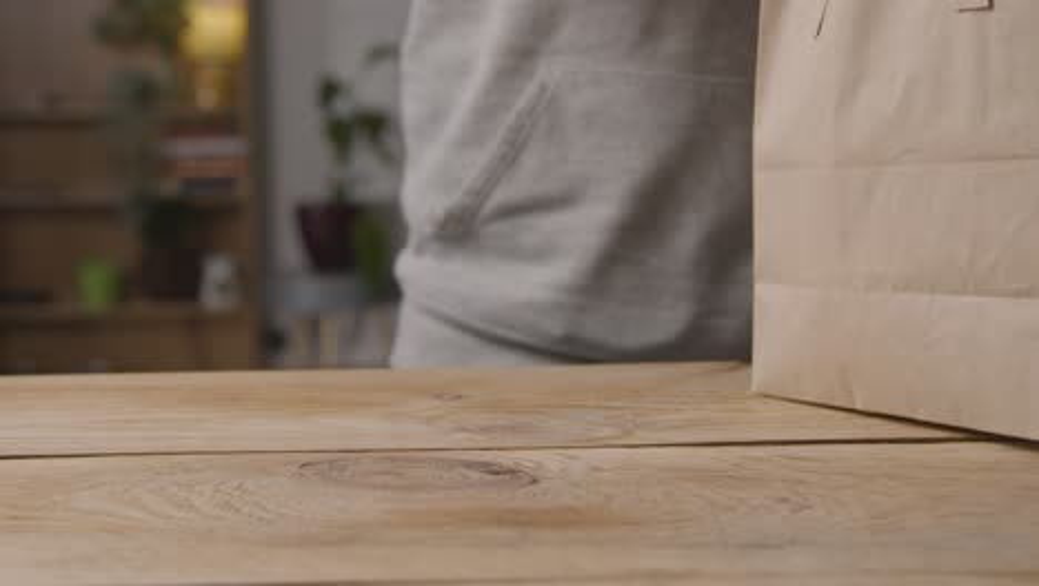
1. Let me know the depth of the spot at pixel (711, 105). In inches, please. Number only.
84.6
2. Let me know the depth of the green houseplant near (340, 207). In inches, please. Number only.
180.6
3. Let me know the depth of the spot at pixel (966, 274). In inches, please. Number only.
78.0
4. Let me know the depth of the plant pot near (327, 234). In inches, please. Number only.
180.5
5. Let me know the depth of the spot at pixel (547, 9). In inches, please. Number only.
84.7
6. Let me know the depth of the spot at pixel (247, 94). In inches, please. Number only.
181.2
